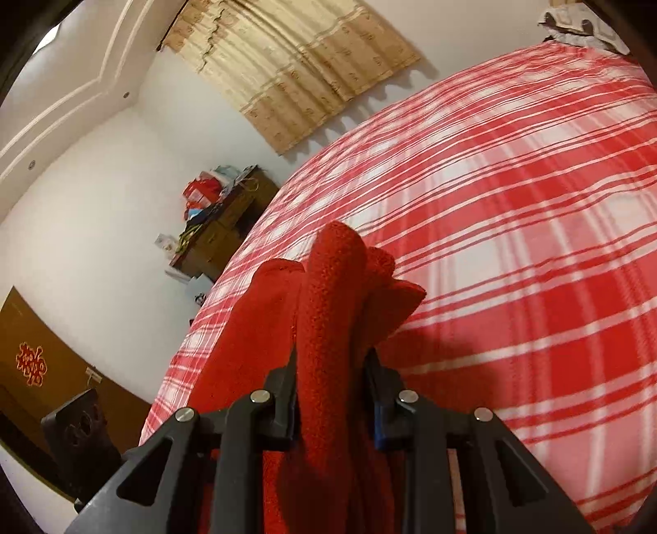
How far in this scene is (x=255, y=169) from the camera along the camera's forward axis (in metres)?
2.247

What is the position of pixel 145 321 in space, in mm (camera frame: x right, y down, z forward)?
(-1584, 322, 1723)

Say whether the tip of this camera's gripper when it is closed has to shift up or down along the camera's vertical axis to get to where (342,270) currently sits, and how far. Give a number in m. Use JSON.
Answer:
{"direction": "up", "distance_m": 0.041}

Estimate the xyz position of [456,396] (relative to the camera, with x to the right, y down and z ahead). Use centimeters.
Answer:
(8.0, 7.2, 13.5)

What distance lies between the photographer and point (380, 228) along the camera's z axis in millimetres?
328

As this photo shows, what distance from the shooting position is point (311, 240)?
1.530ft

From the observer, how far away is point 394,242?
28.8 cm

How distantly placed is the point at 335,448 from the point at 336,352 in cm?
3.2

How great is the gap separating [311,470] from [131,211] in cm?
260.2

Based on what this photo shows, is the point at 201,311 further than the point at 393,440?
Yes

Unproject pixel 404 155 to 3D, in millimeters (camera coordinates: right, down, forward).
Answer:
(143, -248, 434)

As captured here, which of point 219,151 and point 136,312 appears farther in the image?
point 219,151

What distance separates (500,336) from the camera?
0.450ft

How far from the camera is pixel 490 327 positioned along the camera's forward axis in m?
0.146

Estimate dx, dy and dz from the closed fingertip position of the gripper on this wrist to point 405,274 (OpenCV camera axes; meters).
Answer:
(0.071, -0.045, 0.112)

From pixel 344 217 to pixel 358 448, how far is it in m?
0.393

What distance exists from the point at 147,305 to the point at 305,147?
6.466ft

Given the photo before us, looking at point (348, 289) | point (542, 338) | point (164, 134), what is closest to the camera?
point (348, 289)

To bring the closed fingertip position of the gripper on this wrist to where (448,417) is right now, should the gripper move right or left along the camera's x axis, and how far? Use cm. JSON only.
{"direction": "right", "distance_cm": 3.8}

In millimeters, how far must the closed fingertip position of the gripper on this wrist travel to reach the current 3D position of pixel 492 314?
115

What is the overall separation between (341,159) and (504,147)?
0.572 m

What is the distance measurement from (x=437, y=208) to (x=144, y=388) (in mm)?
2337

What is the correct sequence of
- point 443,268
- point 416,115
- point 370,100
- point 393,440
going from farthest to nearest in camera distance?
1. point 370,100
2. point 416,115
3. point 443,268
4. point 393,440

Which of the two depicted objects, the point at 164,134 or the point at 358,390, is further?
the point at 164,134

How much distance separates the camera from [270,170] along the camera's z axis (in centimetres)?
231.0

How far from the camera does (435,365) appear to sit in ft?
0.523

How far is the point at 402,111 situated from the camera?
71.4 cm
